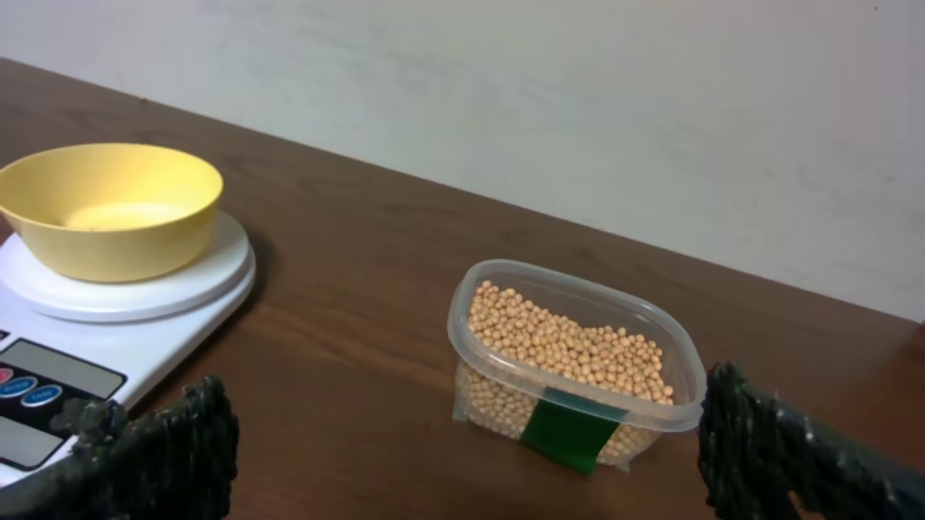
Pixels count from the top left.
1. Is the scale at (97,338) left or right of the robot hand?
Confirmed: left.
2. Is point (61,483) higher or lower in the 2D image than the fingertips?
In the 2D image, point (61,483) appears lower than the fingertips.
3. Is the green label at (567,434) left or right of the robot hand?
Confirmed: right.
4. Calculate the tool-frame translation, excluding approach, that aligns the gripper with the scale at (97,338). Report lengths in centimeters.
To line the gripper up with the scale at (97,338) in its own frame, it should move 20.7 cm left and 8.2 cm down.
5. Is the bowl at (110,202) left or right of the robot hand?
Confirmed: left.
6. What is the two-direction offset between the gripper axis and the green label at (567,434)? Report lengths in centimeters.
Move the gripper 6.3 cm right and 13.8 cm down.
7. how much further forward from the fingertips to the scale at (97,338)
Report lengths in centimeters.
The scale at (97,338) is 14.9 cm ahead.
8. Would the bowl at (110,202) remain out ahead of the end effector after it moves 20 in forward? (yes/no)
no
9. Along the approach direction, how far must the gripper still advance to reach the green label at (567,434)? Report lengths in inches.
It's 5.4 in.
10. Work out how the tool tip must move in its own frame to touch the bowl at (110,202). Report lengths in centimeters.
In the gripper frame, the offset from the fingertips to the bowl at (110,202) is 25.0 cm left, 3.1 cm down and 24.4 cm forward.
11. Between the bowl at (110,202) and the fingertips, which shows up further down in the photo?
The fingertips are further down in the photo.
